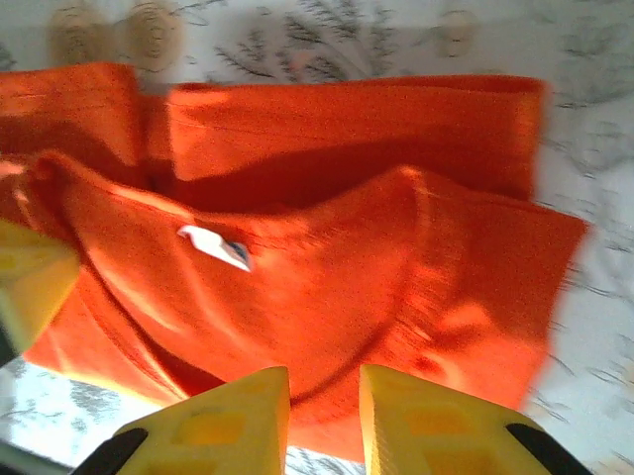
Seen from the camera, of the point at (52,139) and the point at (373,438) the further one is the point at (52,139).
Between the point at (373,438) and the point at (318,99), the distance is 9.4 cm.
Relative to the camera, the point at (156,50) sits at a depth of 16.1 cm.
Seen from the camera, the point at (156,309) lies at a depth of 15.1 cm.
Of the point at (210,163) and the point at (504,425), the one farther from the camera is the point at (210,163).
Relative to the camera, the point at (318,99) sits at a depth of 11.9 cm.
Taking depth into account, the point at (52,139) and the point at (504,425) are 18.4 cm apart.
